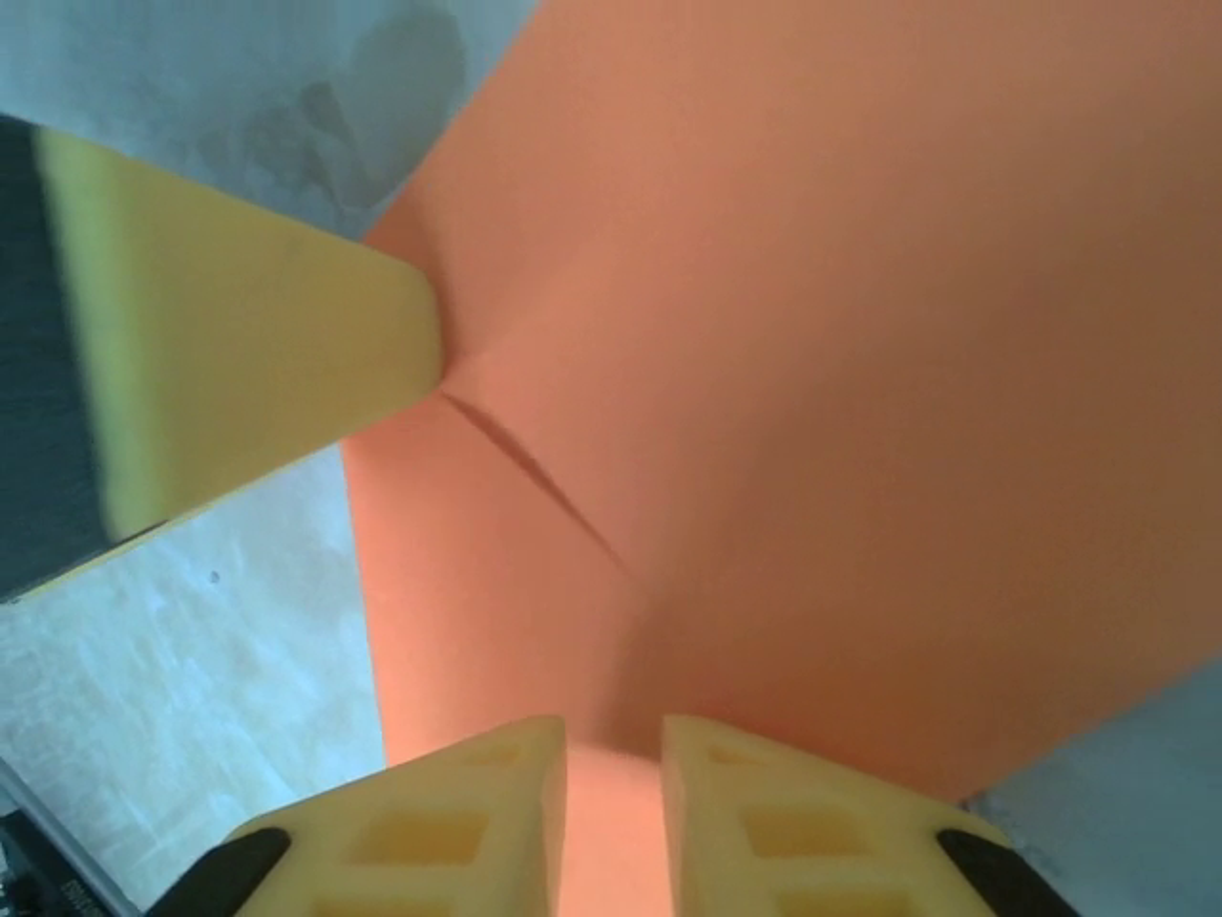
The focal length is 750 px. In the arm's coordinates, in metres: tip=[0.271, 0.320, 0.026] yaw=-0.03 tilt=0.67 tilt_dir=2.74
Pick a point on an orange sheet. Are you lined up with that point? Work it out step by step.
Orange sheet: pixel (816, 447)
Spot straight below the gripper: (681, 697)
Offset right in the image ≈ 0.018 m
Offset up in the image ≈ 0.039 m
Image right, in the arm's axes = (cos(yaw), sin(yaw)) = (cos(-0.03), sin(-0.03)) = (1.000, -0.030)
Image up, in the arm's axes = (-sin(yaw), cos(yaw)) = (0.030, 1.000)
Move = offset right × image right + offset up × image up = 0.018 × (1.000, -0.030) + 0.039 × (0.030, 1.000) = (0.019, 0.038) m
Goal = tip + move = (0.271, 0.320) + (0.019, 0.038) = (0.290, 0.358) m
Distance to move = √(0.019² + 0.038²) = 0.042 m
Lined up (within 0.02 m)? 0.042 ≥ 0.02, so no
